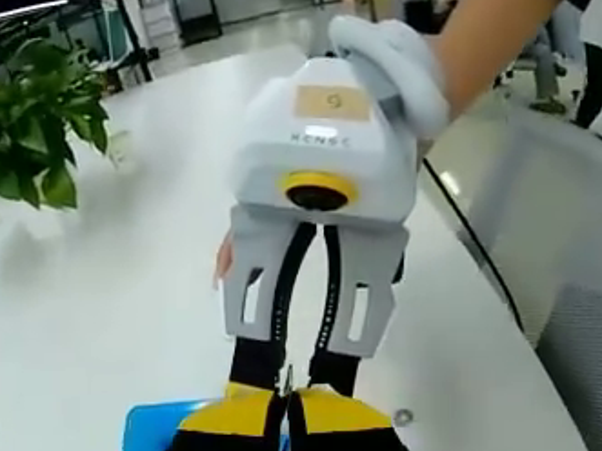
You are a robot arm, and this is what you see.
deeper object, the spot at pixel (513, 13) vs the spot at pixel (437, 300): spot at pixel (437, 300)
direct distance the spot at pixel (513, 13)–the spot at pixel (104, 166) (cm): 88.5
estimated depth of the spot at pixel (133, 428) (cm): 24.9
the spot at pixel (75, 91) behind the spot at pixel (95, 320) (depth) (cm): 10.1
the spot at pixel (75, 91)–the spot at pixel (133, 428) distance (cm): 52.2
Euclidean the spot at pixel (437, 300)–the spot at pixel (95, 320) (cm): 39.7
camera-to-spot at pixel (42, 255) distance (cm): 56.7
